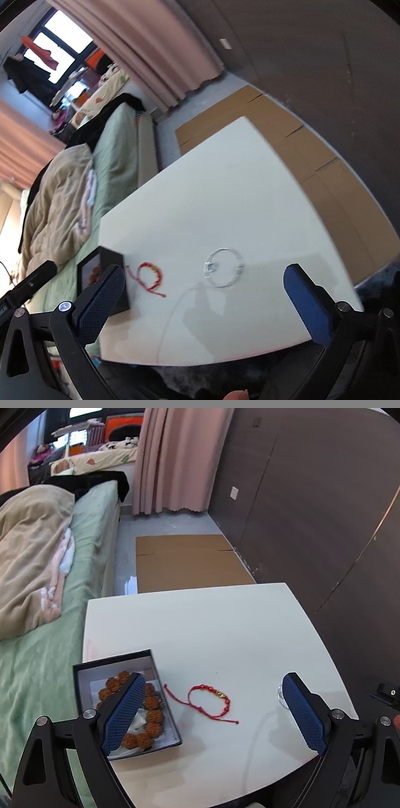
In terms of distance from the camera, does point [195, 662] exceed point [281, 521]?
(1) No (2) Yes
(1) No
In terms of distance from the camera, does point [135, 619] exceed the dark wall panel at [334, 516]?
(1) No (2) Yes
(1) No
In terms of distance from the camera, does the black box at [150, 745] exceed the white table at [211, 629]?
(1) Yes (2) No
(2) No
